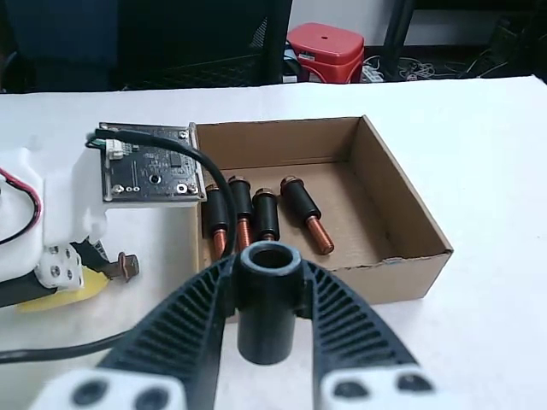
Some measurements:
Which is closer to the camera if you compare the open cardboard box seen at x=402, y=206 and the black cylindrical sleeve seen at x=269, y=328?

Looks like the black cylindrical sleeve.

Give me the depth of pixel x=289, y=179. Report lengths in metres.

It's roughly 0.309 metres from the lens.

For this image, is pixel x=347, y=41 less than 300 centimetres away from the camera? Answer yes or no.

yes

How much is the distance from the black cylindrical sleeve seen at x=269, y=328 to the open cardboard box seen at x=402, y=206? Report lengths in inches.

Roughly 7.0 inches in a straight line.

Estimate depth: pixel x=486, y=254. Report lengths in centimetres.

The depth is 29.4 centimetres.

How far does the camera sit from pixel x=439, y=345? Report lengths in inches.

The depth is 9.4 inches.

